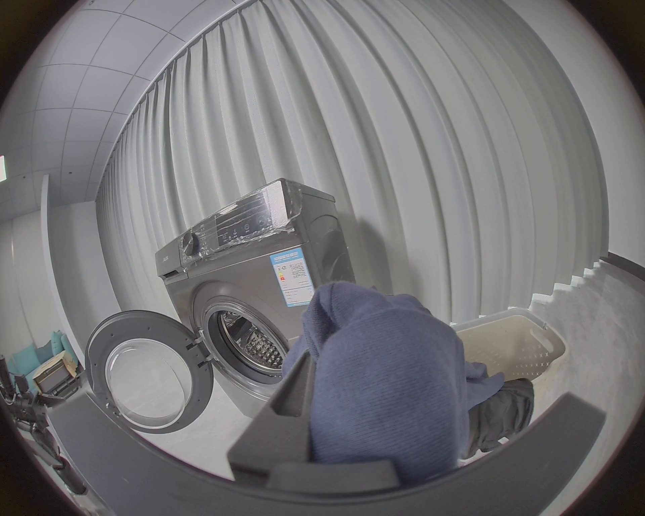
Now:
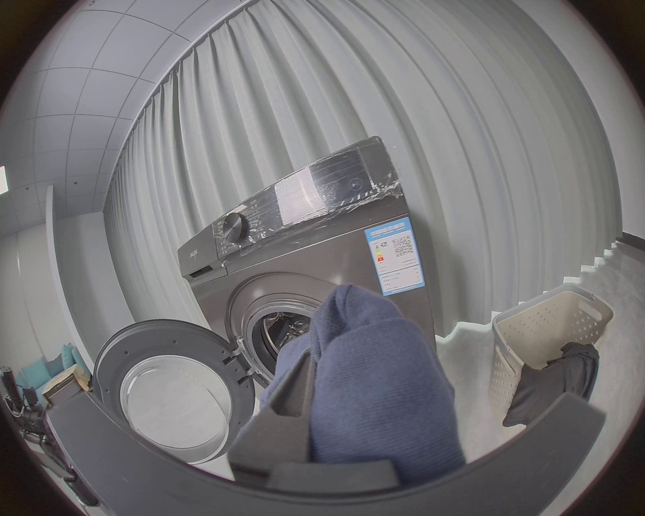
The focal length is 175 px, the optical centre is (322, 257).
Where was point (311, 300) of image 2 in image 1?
[243, 304]
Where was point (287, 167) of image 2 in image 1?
[259, 177]
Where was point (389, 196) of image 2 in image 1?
[283, 232]
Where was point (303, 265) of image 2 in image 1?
[233, 277]
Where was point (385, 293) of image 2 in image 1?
[290, 305]
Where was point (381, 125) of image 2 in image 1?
[346, 139]
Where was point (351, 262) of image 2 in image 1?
[263, 279]
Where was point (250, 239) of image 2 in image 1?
[199, 254]
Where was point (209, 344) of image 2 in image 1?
[176, 332]
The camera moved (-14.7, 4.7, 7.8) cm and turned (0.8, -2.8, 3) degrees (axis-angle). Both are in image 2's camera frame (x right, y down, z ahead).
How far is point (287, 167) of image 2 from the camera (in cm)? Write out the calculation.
Same point in image 1: (259, 177)
Lens distortion: too large to triangulate
Depth by eye ≈ 83.0 cm
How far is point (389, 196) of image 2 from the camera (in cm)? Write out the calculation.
Same point in image 1: (283, 232)
Lens distortion: small
Without the rotation = (283, 232) rotated by (-0.8, 2.8, -3) degrees = (291, 237)
Parallax in x = 291 − 389 = -98 px
Pixels from centre = 291 − 322 = -31 px
Depth = (focal length × move right − pixels from centre × move ahead) ÷ parallax = (175 × (-14.7) − (-31) × 7.8) ÷ (-98) = (-2572.5 − (-241.8)) ÷ (-98) = -2330.7 ÷ (-98) = 23.8 cm
